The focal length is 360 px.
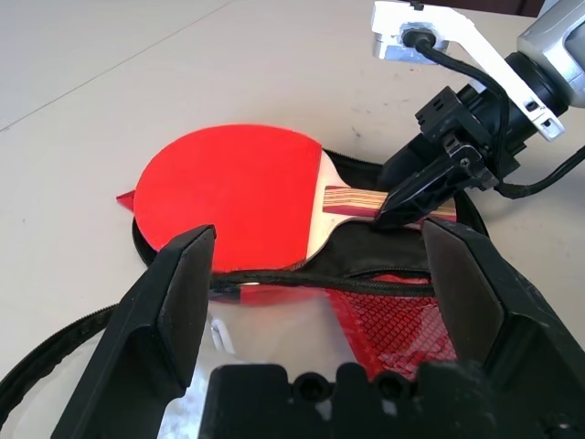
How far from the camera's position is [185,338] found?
0.093 meters

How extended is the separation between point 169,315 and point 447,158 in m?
0.218

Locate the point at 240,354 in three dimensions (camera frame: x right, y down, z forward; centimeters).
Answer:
(-3.5, 8.7, 23.6)

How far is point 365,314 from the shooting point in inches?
9.33

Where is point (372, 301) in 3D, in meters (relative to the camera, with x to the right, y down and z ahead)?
(0.053, 0.054, 0.244)

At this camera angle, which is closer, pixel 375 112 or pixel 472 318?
pixel 472 318

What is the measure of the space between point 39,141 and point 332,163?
32.4cm

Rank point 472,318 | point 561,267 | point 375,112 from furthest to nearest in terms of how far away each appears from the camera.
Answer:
point 375,112
point 561,267
point 472,318

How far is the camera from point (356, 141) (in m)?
0.399

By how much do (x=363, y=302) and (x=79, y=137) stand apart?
1.171ft

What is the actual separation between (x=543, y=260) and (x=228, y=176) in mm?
273

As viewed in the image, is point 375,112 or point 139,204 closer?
point 139,204

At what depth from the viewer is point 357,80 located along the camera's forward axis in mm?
491

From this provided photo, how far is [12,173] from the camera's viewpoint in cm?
35.9

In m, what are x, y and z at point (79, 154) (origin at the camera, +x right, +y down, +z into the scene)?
(-0.227, -0.071, 0.380)

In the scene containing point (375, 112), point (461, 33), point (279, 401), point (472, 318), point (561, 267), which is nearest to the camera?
point (279, 401)

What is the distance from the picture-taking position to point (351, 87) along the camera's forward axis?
0.478 meters

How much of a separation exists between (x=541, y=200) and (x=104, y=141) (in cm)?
45.2

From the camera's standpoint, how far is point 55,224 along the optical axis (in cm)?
31.4

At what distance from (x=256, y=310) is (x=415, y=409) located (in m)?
0.205

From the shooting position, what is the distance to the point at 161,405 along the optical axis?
0.086 meters

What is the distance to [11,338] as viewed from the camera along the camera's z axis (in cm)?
24.5

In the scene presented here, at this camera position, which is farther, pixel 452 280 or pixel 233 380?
pixel 452 280
